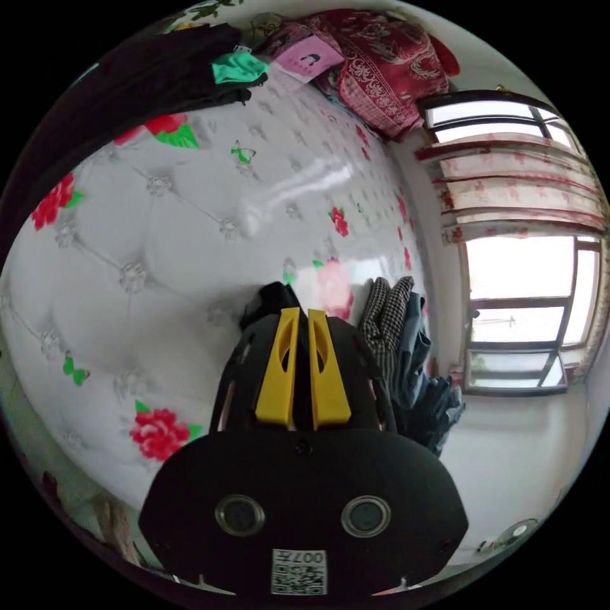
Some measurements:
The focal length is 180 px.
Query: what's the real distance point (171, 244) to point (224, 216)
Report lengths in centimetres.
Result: Somewhere around 8.4 cm.
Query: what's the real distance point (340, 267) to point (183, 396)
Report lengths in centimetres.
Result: Somewhere around 38.7 cm.
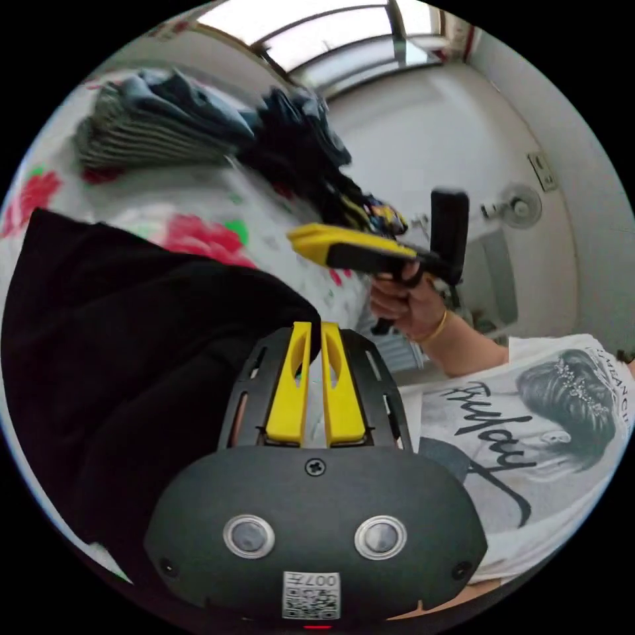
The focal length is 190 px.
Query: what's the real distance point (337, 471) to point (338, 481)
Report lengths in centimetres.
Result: Somewhere around 0.3 cm.
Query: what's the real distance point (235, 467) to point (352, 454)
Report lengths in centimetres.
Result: Somewhere around 3.6 cm.
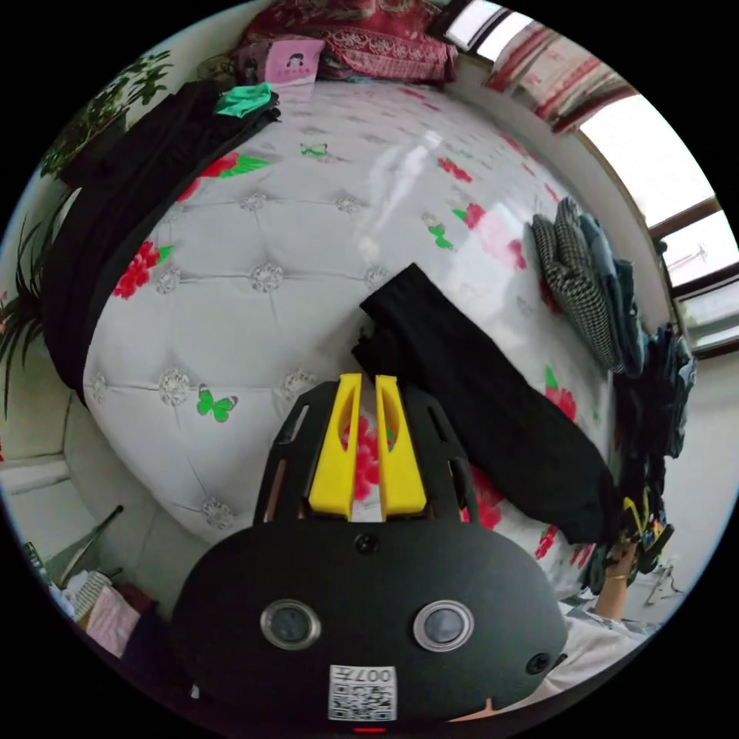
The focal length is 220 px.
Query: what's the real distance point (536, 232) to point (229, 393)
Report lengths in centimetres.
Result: Somewhere around 60.1 cm.
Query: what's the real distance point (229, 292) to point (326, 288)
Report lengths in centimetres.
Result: Somewhere around 9.6 cm.
